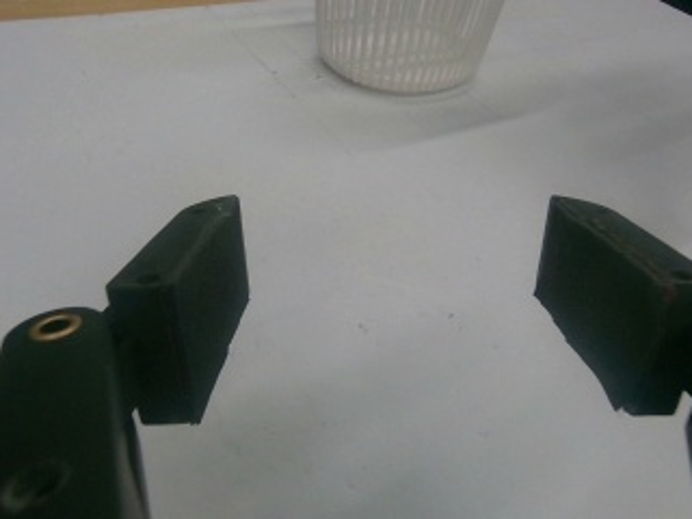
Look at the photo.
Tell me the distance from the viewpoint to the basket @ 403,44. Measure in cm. 29.4 centimeters.
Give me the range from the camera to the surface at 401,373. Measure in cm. Estimated at 18.1 centimeters.
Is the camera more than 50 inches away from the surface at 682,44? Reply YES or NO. NO.
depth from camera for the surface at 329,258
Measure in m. Estimated at 0.215 meters.
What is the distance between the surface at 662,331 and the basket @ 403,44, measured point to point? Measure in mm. Somewhere around 269 millimeters.
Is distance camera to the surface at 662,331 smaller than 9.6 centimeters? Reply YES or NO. YES.
